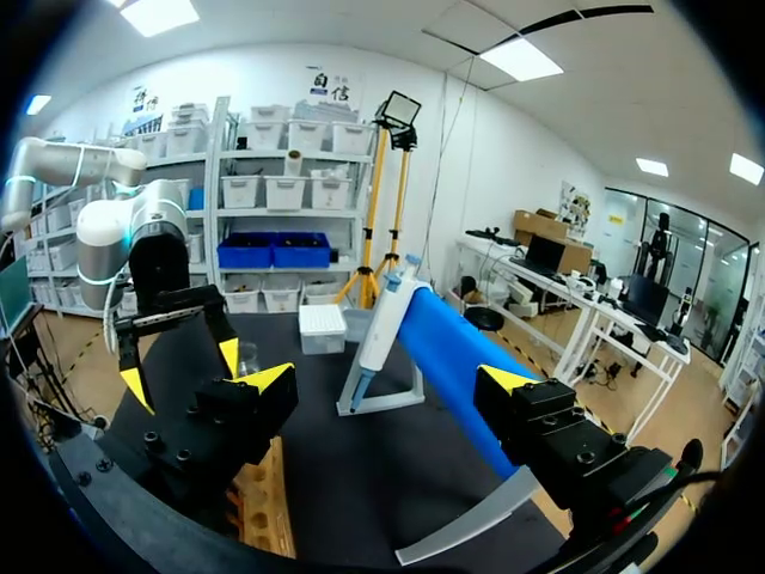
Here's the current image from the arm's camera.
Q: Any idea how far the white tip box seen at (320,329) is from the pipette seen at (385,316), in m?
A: roughly 0.310 m
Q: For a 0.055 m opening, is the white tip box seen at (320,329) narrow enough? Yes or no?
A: no
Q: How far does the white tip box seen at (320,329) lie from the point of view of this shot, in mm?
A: roughly 540 mm
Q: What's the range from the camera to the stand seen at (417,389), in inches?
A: roughly 17.0 in
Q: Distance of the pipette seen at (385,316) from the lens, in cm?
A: roughly 27.6 cm
